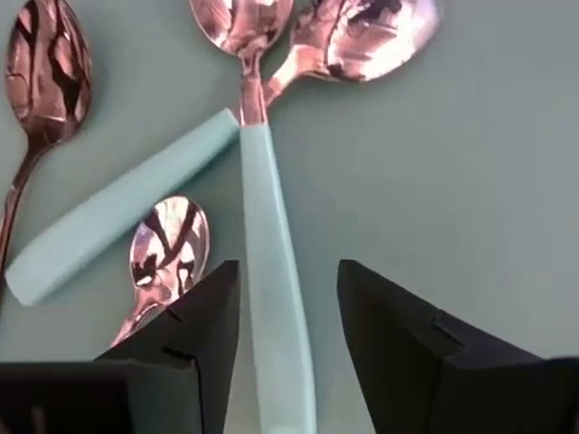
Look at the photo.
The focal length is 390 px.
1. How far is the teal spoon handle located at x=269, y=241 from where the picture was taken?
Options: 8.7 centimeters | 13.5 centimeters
13.5 centimeters
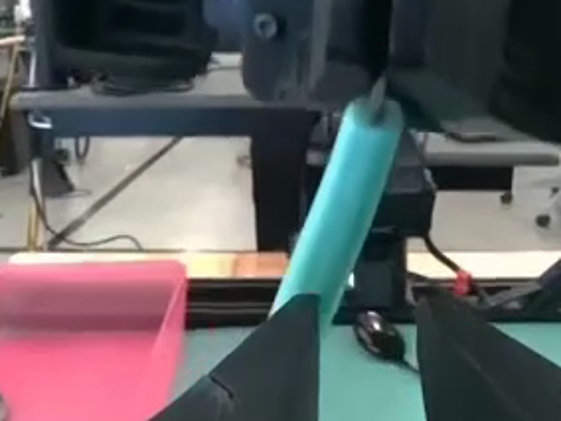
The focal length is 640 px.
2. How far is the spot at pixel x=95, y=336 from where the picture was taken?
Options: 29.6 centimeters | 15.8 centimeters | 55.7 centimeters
55.7 centimeters
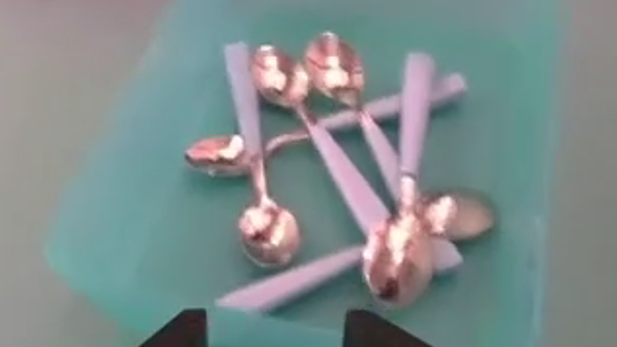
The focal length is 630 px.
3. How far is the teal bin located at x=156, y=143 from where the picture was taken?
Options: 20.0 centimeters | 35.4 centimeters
35.4 centimeters
